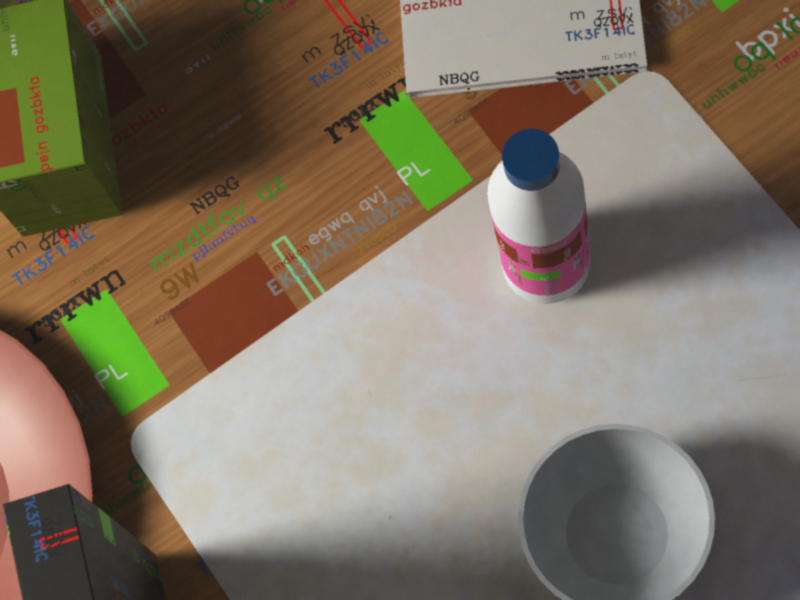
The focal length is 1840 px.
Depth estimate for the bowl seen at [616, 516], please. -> The depth of the bowl seen at [616, 516] is 1047 mm.
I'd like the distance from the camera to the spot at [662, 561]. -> The spot at [662, 561] lies at roughly 1033 mm from the camera.
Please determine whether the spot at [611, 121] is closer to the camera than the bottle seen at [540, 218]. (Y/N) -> N
